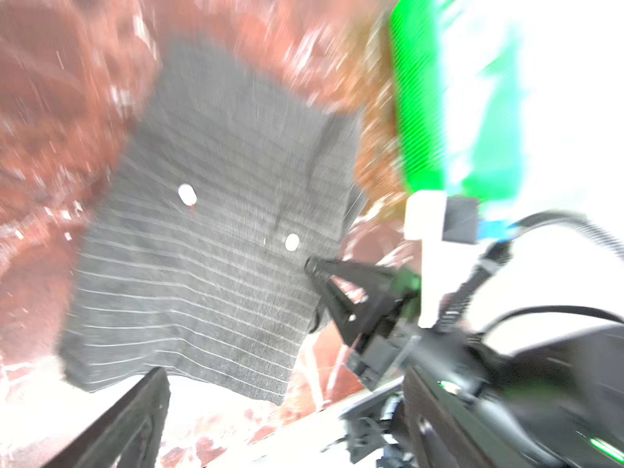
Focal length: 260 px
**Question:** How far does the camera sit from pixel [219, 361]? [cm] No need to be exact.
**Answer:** around 26 cm

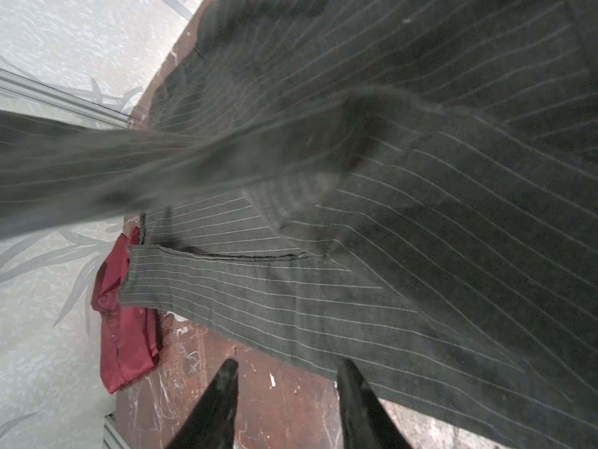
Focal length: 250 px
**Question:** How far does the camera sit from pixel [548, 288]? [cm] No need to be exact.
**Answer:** around 13 cm

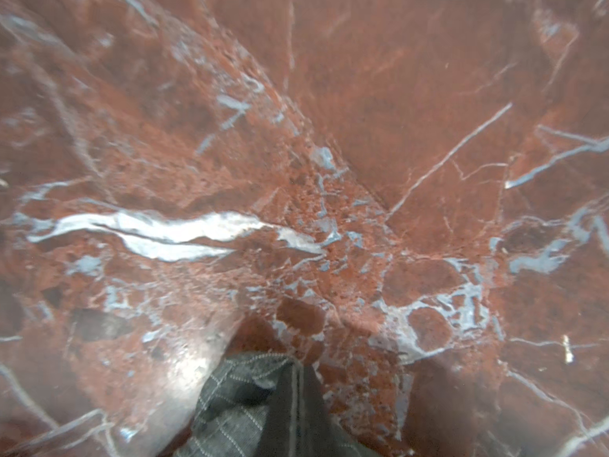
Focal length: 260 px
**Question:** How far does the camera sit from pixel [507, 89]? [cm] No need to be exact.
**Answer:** around 10 cm

